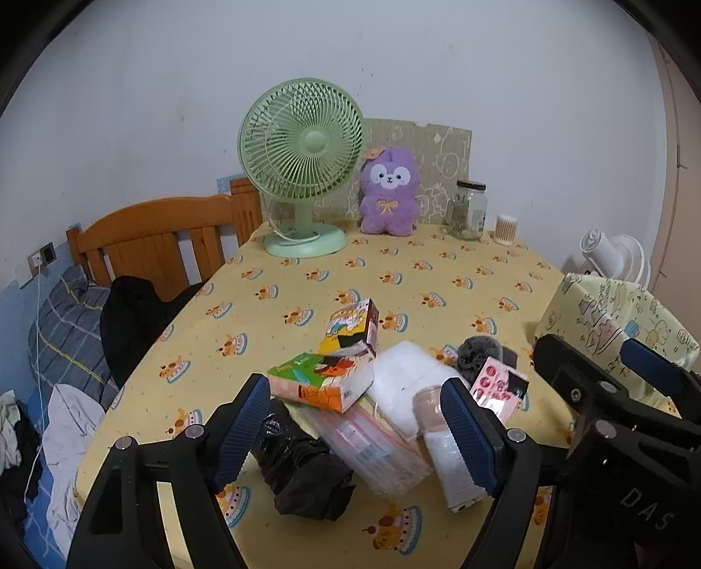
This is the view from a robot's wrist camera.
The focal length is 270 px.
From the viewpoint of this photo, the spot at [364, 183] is 59 cm away.
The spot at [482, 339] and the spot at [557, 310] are 11 cm apart.
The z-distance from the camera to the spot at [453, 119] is 54 cm.
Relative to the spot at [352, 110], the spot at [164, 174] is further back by 22 cm.
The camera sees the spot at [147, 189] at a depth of 61 cm.
